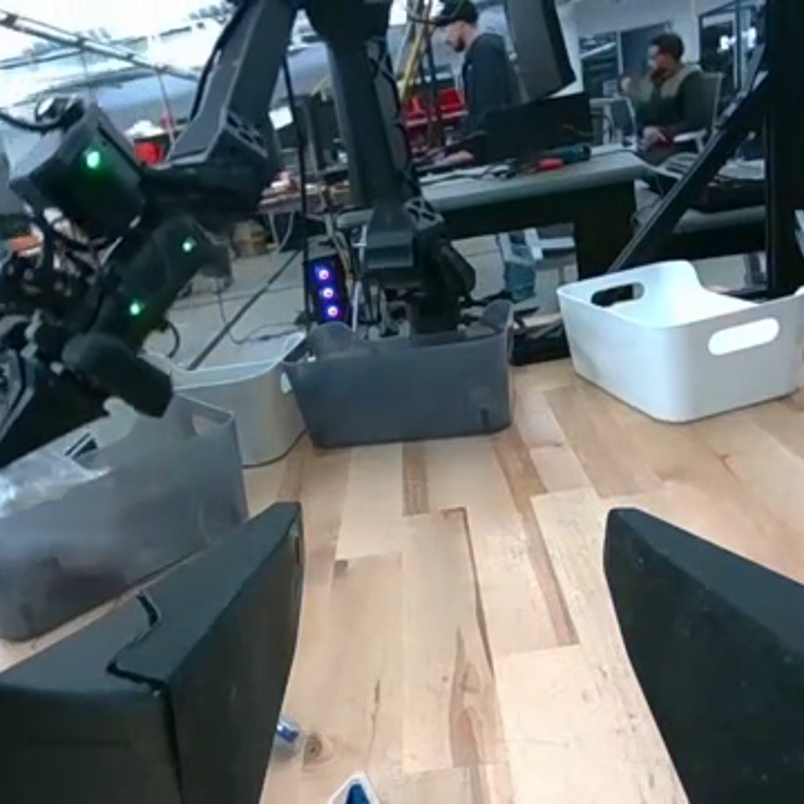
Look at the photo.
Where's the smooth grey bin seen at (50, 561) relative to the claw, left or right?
left
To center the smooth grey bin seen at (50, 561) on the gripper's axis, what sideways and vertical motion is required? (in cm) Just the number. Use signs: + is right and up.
-20.1, -16.2
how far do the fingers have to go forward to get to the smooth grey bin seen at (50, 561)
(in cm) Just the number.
25.2
